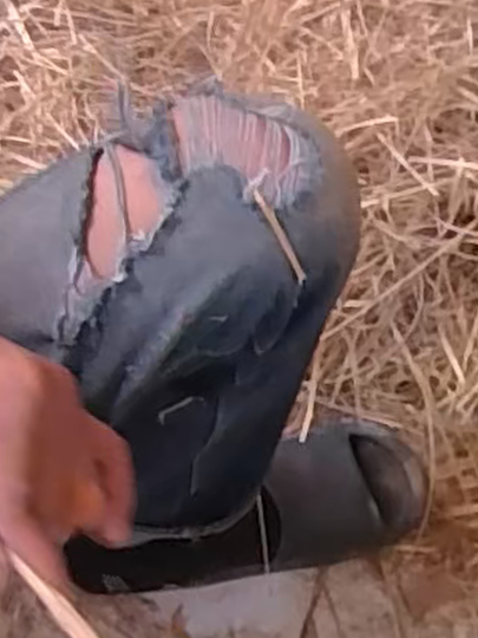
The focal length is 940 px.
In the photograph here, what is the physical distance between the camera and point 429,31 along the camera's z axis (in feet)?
2.468

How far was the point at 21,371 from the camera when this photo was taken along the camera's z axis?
36.3cm

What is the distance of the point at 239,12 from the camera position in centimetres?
85.7

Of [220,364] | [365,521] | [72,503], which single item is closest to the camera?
[72,503]

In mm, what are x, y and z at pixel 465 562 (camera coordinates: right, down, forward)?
(204, 221, 849)

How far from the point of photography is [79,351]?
0.433m

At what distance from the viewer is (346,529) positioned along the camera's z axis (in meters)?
0.821

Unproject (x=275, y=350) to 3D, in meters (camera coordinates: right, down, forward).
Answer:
(0.018, 0.016, 0.480)

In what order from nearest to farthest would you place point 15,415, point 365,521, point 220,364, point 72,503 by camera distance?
point 15,415, point 72,503, point 220,364, point 365,521

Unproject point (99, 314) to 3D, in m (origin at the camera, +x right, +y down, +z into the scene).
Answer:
(-0.064, -0.002, 0.426)

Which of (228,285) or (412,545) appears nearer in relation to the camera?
(228,285)

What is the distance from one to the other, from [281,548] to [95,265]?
1.488 ft

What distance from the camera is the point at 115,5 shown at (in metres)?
1.021

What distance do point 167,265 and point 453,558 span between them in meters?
0.547

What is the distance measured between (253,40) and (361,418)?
35.5 cm

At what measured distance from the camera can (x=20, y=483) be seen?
353mm

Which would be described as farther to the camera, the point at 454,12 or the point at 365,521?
the point at 365,521

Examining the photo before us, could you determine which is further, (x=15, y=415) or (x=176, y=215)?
(x=176, y=215)

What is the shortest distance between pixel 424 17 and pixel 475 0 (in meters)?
0.039

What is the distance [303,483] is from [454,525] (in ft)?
0.473

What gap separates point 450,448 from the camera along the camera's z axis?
886 millimetres

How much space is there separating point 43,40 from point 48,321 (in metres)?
0.712

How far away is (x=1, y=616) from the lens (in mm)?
848
